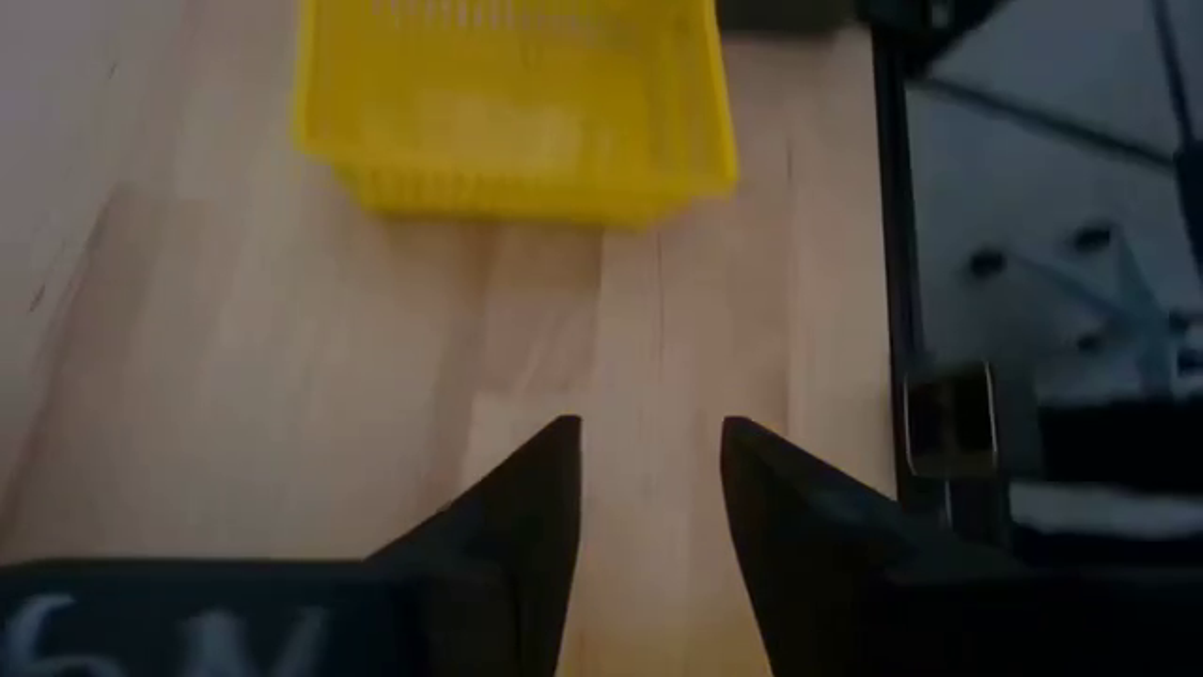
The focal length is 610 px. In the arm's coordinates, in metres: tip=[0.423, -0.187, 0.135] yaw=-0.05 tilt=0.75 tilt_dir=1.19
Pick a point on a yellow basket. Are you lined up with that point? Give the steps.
Yellow basket: at (485, 106)
Going straight down, the gripper lands at: (529, 515)
Error right in the image ≈ -0.030 m
Error up in the image ≈ 0.179 m
Image right, in the arm's axes = (cos(yaw), sin(yaw)) = (cos(-0.05), sin(-0.05)) = (0.999, -0.050)
Image up, in the arm's axes = (-sin(yaw), cos(yaw)) = (0.050, 0.999)
Move = error right × image right + error up × image up = -0.030 × (0.999, -0.050) + 0.179 × (0.050, 0.999) = (-0.021, 0.180) m
New position = tip + move = (0.423, -0.187) + (-0.021, 0.180) = (0.402, -0.007) m
Distance to move = √((-0.021)² + 0.180²) = 0.181 m
Lined up (within 0.02 m)? 0.181 ≥ 0.02, so no
